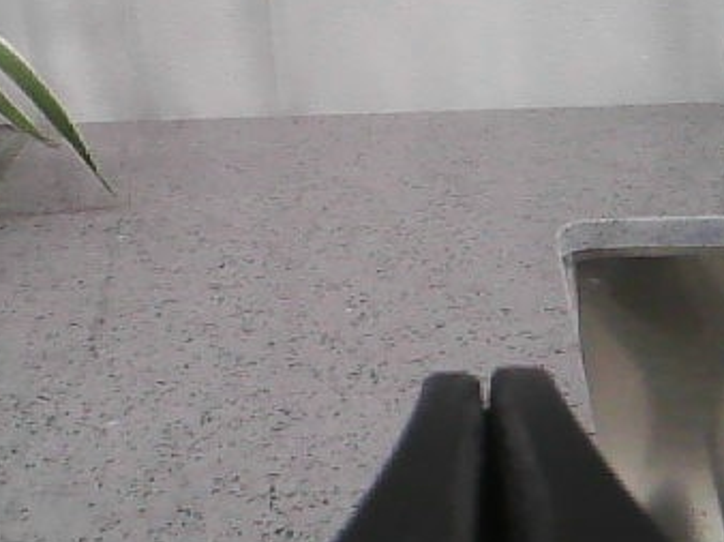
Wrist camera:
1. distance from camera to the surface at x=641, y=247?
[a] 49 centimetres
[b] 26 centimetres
[a]
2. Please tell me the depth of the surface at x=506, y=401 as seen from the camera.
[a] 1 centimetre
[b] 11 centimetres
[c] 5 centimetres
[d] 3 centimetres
[b]
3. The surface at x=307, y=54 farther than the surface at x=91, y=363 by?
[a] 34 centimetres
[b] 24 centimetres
[b]
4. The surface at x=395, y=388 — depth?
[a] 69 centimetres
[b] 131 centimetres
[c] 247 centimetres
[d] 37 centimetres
[d]
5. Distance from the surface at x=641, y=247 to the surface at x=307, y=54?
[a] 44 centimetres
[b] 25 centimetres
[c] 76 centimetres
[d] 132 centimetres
[b]
